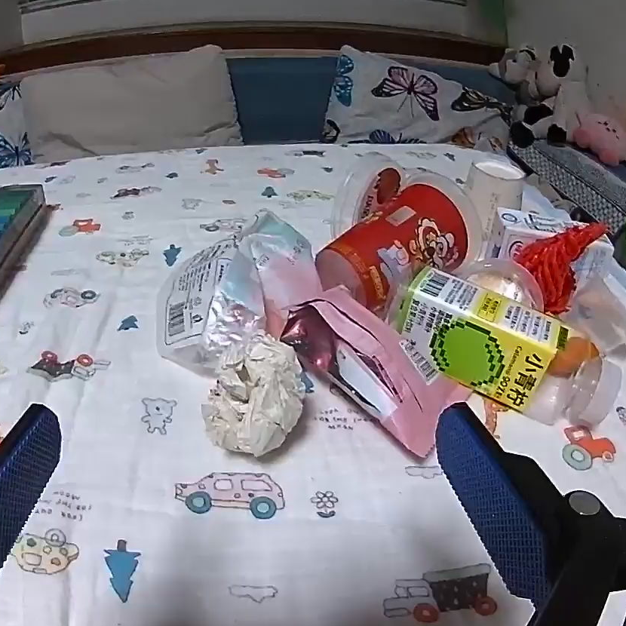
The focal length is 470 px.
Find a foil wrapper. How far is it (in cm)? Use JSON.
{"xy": [216, 292], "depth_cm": 28.8}
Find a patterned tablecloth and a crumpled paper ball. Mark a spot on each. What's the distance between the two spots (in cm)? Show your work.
Patterned tablecloth: pixel (170, 517), depth ≈ 20.7 cm
Crumpled paper ball: pixel (256, 399), depth ≈ 22.2 cm
Offset in the image plane ≈ 7.3 cm
Depth offset = 22.2 - 20.7 = 1.5 cm
Distance = sqrt(offset in the image plane^2 + depth offset^2) = sqrt(7.3^2 + 1.5^2) = 7.5 cm
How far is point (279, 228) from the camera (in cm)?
34.9
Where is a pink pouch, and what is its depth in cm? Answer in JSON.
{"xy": [366, 360], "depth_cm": 24.1}
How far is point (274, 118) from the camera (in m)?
1.325
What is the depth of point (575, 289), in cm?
29.4
